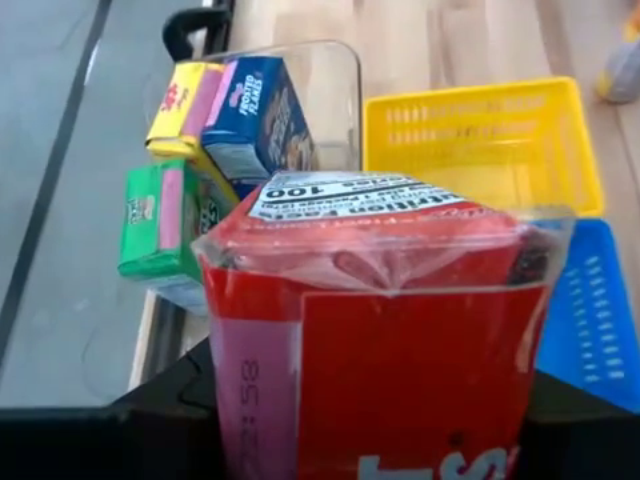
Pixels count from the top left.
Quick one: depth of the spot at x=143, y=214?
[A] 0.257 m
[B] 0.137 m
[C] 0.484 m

A

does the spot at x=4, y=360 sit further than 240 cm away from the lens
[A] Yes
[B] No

B

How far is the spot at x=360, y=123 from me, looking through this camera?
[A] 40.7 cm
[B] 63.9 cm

A

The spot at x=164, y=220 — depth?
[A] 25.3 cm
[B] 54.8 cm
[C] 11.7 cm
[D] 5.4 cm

A

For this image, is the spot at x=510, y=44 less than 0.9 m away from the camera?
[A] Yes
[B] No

A

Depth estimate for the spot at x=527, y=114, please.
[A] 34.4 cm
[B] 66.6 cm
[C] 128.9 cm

A

